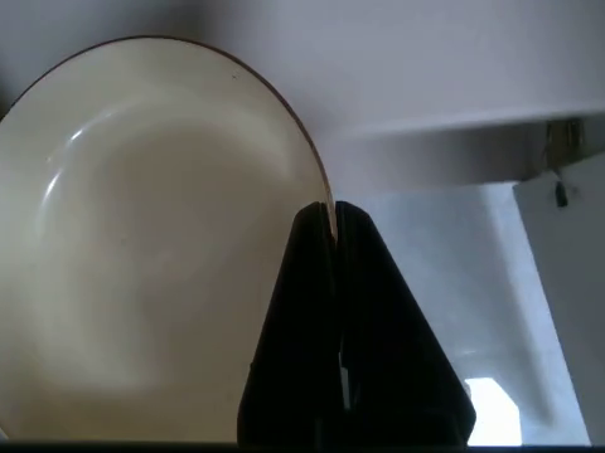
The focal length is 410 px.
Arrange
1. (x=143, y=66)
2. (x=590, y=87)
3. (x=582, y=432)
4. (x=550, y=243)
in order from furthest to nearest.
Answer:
(x=582, y=432)
(x=550, y=243)
(x=590, y=87)
(x=143, y=66)

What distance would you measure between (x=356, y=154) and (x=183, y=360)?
0.424 metres

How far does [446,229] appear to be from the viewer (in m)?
0.631

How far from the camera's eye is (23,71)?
0.300m

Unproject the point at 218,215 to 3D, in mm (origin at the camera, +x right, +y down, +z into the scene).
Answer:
(-32, -4, 156)

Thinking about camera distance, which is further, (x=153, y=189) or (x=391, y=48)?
(x=391, y=48)

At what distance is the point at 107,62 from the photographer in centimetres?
14.6

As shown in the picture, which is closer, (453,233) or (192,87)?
(192,87)

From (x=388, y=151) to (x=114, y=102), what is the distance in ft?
1.389

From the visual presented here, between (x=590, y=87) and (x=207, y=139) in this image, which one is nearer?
(x=207, y=139)

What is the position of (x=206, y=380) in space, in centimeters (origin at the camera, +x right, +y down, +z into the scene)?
(-3.6, 5.8, 15.5)

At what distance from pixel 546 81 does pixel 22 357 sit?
0.995 ft

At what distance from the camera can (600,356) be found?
15.65 inches

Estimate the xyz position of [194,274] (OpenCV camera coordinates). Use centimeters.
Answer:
(-4.1, 1.9, 15.9)

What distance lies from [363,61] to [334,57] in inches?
0.76

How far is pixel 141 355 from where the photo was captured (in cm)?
16.1

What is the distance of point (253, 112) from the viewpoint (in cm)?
14.6

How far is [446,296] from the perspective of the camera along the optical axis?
628 millimetres

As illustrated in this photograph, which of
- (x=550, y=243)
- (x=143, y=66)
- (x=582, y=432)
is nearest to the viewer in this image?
(x=143, y=66)

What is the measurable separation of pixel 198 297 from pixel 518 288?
58.4 centimetres

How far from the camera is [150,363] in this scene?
16.0 centimetres

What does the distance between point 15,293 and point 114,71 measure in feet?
0.307

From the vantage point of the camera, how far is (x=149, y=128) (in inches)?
6.28
